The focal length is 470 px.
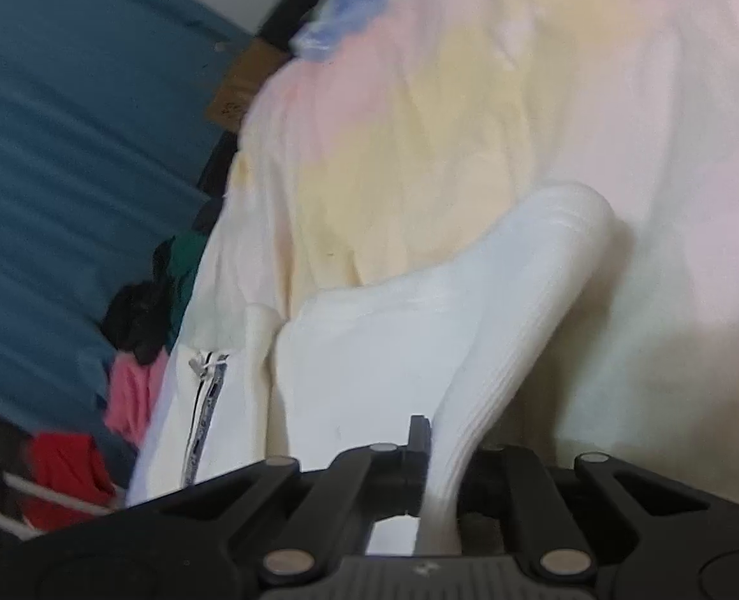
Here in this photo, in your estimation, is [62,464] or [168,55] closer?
[62,464]

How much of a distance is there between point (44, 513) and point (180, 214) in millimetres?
1084

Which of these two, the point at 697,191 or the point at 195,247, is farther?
the point at 195,247

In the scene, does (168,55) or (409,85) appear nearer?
(409,85)

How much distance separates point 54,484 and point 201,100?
134.9 centimetres

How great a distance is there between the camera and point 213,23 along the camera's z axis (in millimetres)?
1487

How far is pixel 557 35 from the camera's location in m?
0.232

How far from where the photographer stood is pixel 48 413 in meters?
1.353

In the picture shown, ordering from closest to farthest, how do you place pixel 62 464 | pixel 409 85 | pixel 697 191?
pixel 697 191 → pixel 409 85 → pixel 62 464

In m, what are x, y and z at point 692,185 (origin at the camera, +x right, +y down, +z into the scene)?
(0.115, -0.043, 0.139)

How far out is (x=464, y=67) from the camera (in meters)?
0.297

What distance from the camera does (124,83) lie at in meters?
1.389

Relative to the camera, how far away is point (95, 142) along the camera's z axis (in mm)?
1370

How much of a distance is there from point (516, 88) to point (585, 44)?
1.92 inches

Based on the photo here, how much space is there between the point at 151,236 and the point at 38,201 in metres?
0.452

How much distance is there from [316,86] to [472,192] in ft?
1.263

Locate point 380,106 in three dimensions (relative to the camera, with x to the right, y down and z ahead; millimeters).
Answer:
(6, -164, 378)

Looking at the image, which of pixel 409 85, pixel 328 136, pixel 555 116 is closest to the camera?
pixel 555 116

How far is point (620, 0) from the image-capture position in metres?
0.200

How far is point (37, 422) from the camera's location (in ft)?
4.362

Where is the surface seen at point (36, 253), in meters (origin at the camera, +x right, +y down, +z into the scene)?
(-1.152, -0.171, 1.329)

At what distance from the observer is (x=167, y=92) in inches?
57.83

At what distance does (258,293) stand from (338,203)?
0.412 feet
